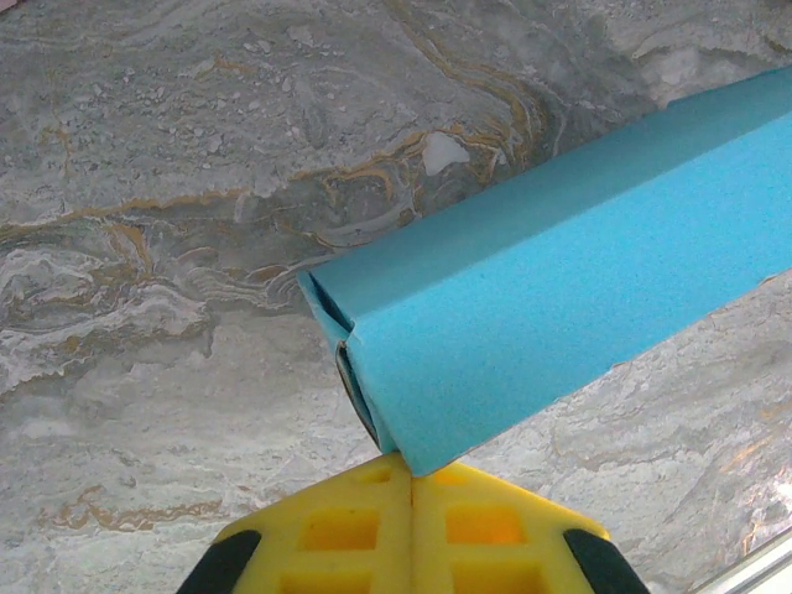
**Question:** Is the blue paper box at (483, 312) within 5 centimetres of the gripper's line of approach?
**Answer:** Yep

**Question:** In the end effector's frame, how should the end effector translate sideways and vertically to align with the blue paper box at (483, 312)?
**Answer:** Right 1.3 centimetres; up 3.1 centimetres

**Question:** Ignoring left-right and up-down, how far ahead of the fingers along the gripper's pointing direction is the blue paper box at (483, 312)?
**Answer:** ~0.9 centimetres

